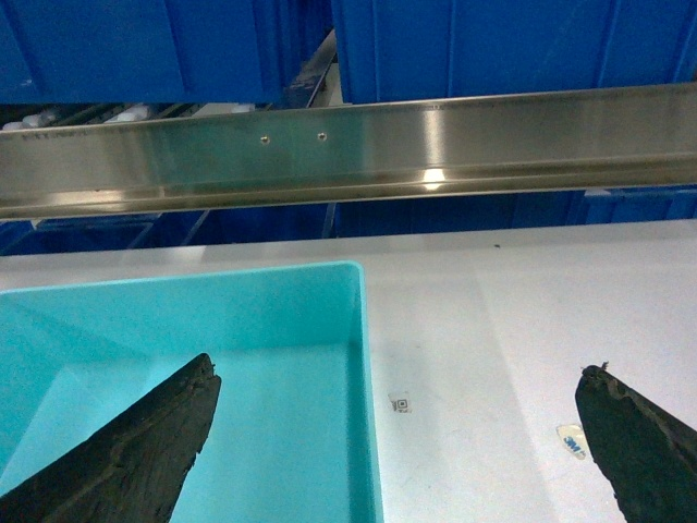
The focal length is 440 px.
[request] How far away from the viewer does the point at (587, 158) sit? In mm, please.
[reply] roughly 442 mm
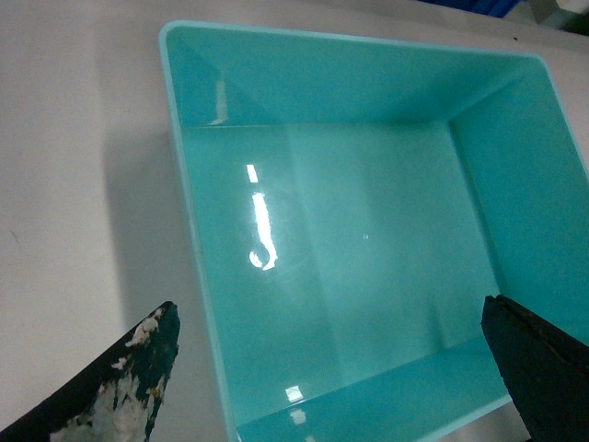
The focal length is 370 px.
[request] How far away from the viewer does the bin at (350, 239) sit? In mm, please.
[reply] roughly 313 mm
